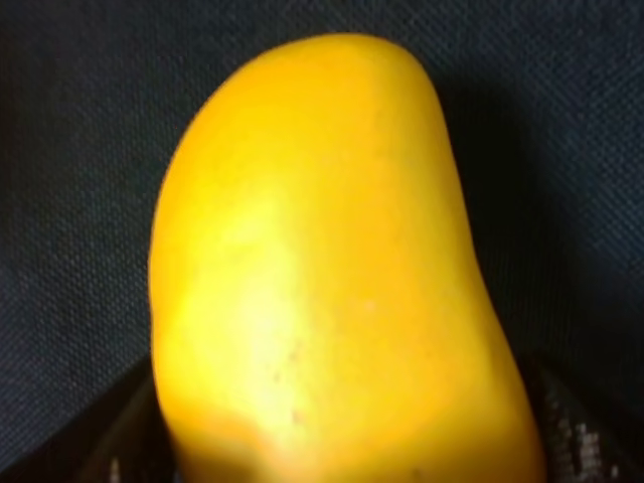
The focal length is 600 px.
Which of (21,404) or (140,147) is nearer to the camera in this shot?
(140,147)

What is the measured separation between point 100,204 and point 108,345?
4.2 cm

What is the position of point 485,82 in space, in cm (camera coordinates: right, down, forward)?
(4.2, -4.1, 15.5)

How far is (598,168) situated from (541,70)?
1.14 inches

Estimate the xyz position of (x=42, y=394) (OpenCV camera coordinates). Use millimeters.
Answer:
(-83, 45, 185)

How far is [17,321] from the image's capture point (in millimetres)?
179

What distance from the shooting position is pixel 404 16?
6.00 inches

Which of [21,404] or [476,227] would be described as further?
[21,404]

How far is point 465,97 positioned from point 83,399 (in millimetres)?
140

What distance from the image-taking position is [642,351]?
167mm

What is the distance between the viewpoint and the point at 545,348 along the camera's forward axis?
16.8 centimetres

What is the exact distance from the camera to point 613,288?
0.164 metres

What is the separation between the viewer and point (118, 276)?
0.174 meters

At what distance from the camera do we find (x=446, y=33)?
0.501ft

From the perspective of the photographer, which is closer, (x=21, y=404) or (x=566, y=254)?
(x=566, y=254)

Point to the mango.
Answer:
(322,263)

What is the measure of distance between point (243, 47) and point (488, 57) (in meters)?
0.062

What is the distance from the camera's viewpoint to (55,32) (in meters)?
0.160
